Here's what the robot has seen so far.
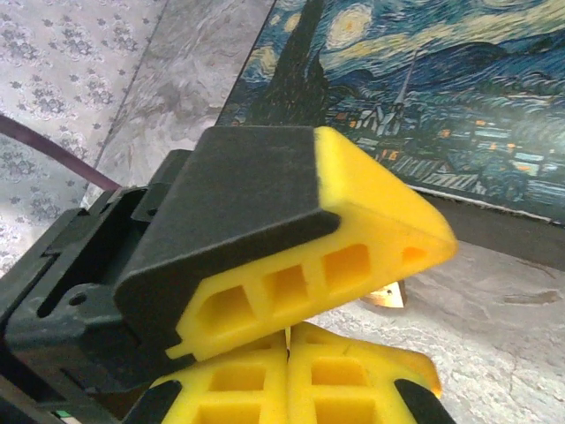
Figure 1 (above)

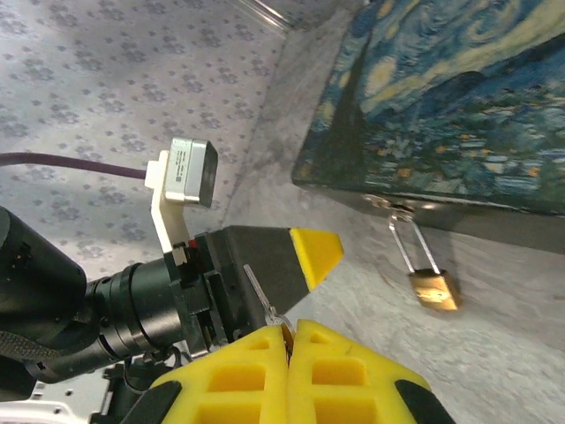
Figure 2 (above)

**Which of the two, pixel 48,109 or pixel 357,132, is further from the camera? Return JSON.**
{"result": "pixel 48,109"}

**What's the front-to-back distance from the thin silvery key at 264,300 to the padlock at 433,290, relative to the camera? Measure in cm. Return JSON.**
{"result_cm": 5.3}

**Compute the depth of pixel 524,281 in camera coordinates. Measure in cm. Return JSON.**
{"result_cm": 20.1}

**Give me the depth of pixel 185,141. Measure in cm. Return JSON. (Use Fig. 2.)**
{"result_cm": 21.9}

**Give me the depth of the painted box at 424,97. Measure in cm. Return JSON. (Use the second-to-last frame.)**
{"result_cm": 15.7}

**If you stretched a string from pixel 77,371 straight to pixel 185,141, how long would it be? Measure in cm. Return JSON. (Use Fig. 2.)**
{"result_cm": 15.7}

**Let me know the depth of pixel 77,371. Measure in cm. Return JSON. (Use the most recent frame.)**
{"result_cm": 20.9}

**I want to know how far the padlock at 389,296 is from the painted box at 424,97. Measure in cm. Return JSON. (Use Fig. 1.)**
{"result_cm": 11.5}

